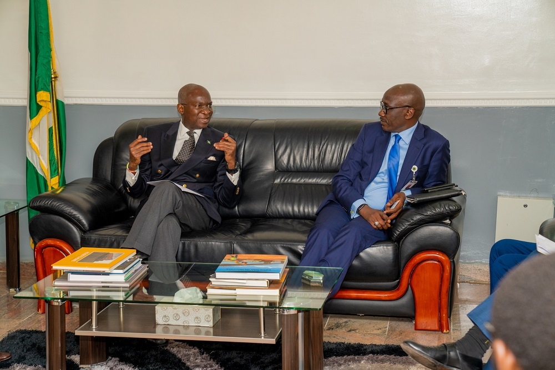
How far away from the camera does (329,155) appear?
346 cm

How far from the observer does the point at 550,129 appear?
3537 mm

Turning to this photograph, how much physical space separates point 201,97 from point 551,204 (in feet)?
7.16

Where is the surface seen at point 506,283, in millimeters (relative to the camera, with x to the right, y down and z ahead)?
(270, 116, 679)

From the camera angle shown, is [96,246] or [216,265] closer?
[216,265]

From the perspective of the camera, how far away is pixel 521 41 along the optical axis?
3.52 meters

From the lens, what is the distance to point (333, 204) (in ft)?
10.4

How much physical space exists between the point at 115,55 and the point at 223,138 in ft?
4.16

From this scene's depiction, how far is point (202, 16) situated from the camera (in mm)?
3859

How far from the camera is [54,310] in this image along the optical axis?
2219mm

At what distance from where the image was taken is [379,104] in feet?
12.2

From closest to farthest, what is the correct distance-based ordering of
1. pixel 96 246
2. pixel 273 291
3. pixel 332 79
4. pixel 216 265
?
pixel 273 291, pixel 216 265, pixel 96 246, pixel 332 79

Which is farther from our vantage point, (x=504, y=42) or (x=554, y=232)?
(x=504, y=42)

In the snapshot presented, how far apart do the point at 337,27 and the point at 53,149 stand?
2037mm

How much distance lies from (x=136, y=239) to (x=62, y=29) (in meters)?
1.95

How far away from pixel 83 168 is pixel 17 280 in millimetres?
937

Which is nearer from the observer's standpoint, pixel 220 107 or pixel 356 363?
pixel 356 363

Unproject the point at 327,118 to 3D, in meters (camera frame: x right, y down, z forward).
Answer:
(0.33, -0.44, 3.78)

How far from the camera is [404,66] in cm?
368

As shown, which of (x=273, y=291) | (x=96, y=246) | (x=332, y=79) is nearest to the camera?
(x=273, y=291)

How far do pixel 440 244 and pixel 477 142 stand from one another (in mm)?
1137

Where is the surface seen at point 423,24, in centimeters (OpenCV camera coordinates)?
(92, -101, 363)

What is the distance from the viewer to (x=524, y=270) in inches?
26.5
